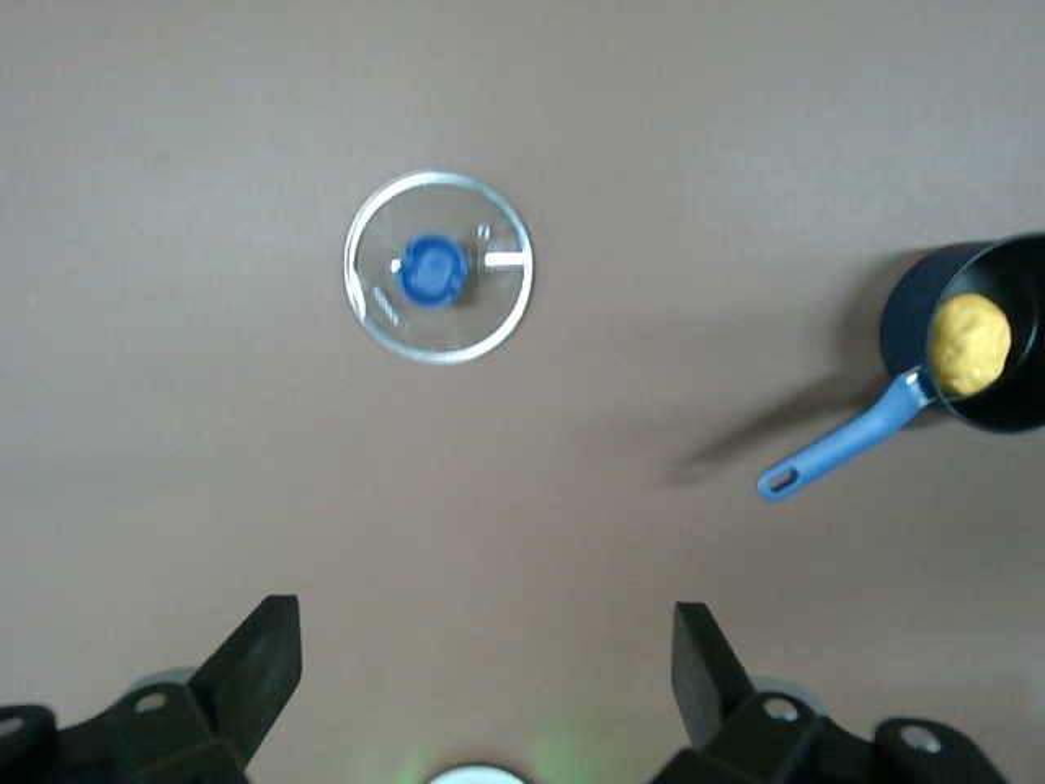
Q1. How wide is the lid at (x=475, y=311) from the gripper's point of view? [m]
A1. 0.175 m, roughly.

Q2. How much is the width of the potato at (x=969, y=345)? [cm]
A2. That'd be about 7.3 cm.

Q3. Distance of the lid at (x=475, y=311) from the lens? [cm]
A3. Looks like 59.6 cm.

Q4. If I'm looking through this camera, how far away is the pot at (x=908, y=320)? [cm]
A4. That's 55.9 cm.

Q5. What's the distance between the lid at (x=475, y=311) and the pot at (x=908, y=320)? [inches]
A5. About 15.3 in apart.

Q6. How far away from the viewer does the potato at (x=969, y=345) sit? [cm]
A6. I'd estimate 55.5 cm.

